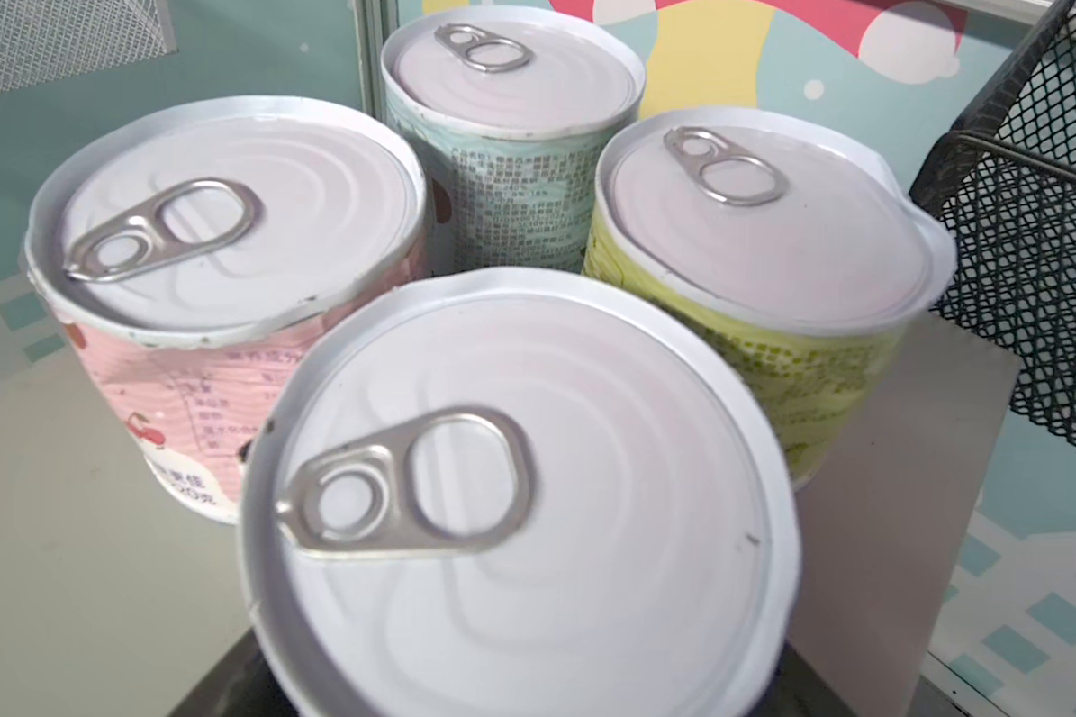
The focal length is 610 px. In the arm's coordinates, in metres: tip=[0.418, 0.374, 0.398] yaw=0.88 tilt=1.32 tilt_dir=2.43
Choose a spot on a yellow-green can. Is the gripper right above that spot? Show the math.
Yellow-green can: at (755, 276)
Where the gripper would land: (504, 652)
Gap right in the picture ≈ 0.048 m
Gap up in the picture ≈ 0.054 m
Picture right, in the arm's axes = (cos(yaw), sin(yaw)) = (cos(0.88), sin(0.88)) = (0.637, 0.771)
Picture up, in the arm's axes = (-sin(yaw), cos(yaw)) = (-0.771, 0.637)
Move = gap right · picture right + gap up · picture up = 0.048 · (0.637, 0.771) + 0.054 · (-0.771, 0.637) = (-0.011, 0.071) m
New position = tip + move = (0.418, 0.374) + (-0.011, 0.071) = (0.407, 0.445) m
Distance to move = √((-0.011)² + 0.071²) = 0.072 m
Lined up (within 0.02 m)? 0.072 ≥ 0.02, so no
